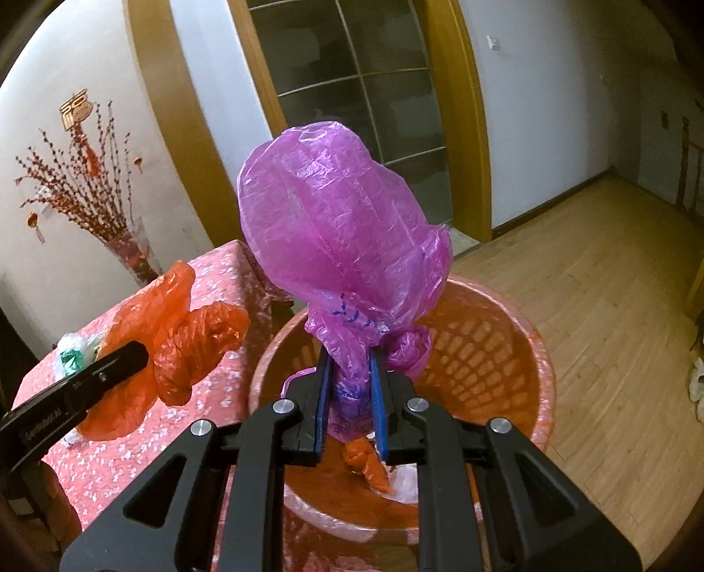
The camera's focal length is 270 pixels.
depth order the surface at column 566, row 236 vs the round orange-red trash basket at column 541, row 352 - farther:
surface at column 566, row 236
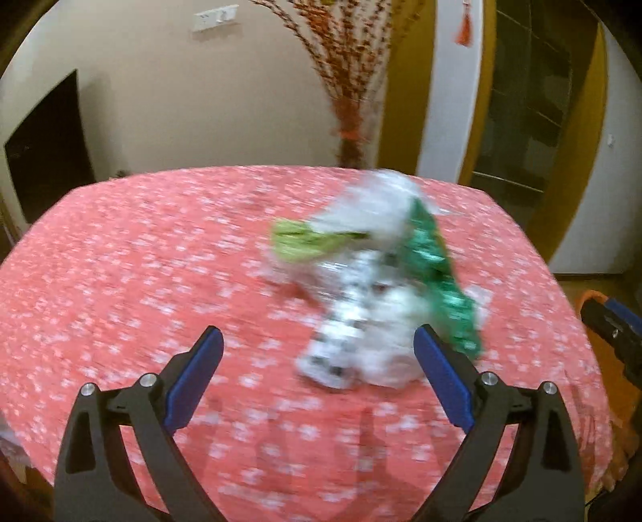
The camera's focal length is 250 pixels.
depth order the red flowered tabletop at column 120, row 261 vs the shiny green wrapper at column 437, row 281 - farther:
red flowered tabletop
